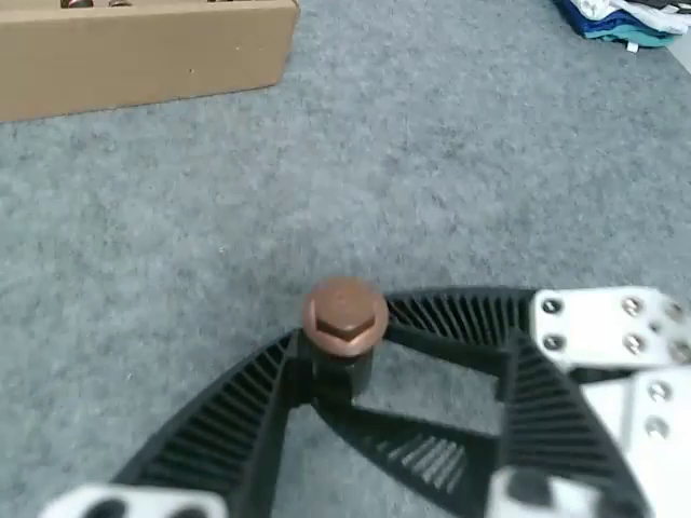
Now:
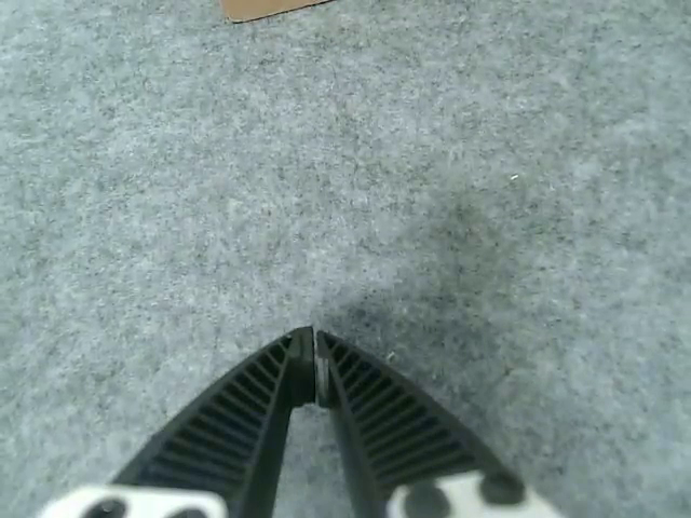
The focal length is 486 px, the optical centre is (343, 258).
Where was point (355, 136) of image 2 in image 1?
[104, 220]
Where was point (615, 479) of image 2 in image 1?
hidden
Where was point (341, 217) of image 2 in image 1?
[90, 280]
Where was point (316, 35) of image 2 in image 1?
[72, 138]
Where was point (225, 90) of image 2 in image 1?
out of view
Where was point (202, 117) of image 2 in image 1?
out of view
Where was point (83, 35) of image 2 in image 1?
out of view
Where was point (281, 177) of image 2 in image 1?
[40, 251]
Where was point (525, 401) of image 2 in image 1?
hidden
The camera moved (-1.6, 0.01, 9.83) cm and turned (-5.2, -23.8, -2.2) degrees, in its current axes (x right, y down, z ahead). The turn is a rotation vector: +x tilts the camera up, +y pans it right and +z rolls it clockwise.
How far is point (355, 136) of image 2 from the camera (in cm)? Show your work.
Match in image 1: (104, 220)
Lens distortion: small
Without the rotation = (104, 220) rotated by (5.2, 23.8, 2.2) degrees = (324, 176)
Shift in y = 176 - 136 = 40 px
Pixels from centre = 176 - 258 = -82 px
Depth = (focal length · move down - pixels from centre · move ahead) / shift = (486 · 0.01 - (-82) · 9.83) / 40 = (4.86 - (-806.06)) / 40 = 810.92 / 40 = 20.3 cm
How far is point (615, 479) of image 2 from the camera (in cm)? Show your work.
Match in image 1: hidden, so can't triangulate
Depth ≈ 14.7 cm
